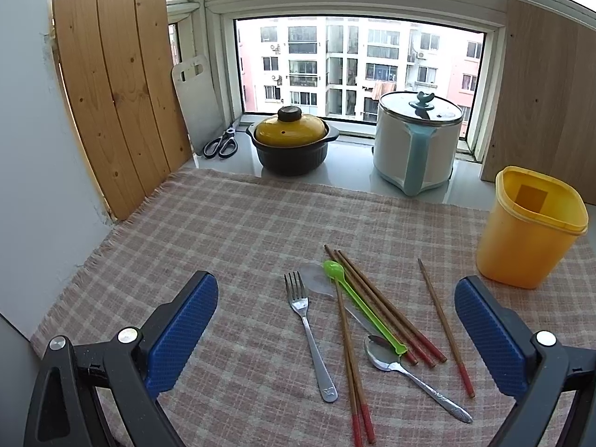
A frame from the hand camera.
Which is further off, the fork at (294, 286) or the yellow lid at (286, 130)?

Comparing how far the fork at (294, 286) and the yellow lid at (286, 130) are from the camera, the farther is the yellow lid.

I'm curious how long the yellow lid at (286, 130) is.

Along its longest axis, the yellow lid at (286, 130) measures 141 mm.

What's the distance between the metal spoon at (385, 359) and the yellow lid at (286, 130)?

Straight-line distance, the metal spoon at (385, 359) to the yellow lid at (286, 130): 435 mm.

